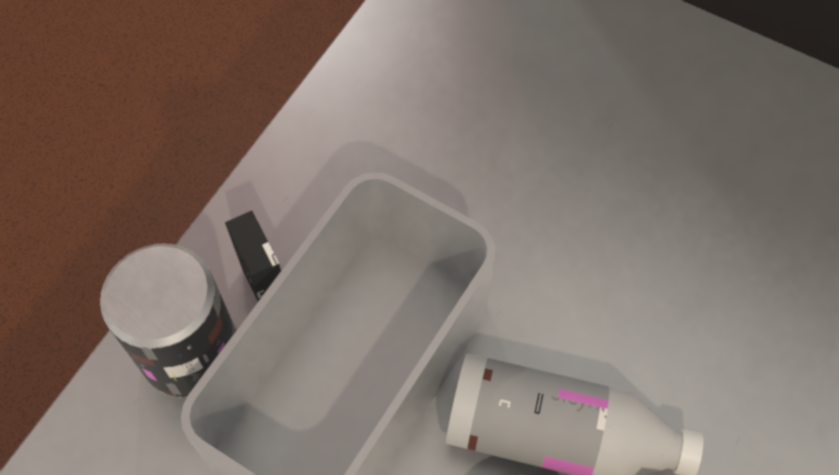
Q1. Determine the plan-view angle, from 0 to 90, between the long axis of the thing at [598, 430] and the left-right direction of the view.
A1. 14°

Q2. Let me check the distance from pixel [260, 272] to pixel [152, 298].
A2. 8 centimetres

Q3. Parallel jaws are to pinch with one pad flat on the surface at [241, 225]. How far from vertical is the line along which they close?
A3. 0°

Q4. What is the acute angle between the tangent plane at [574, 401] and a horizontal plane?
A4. 12°

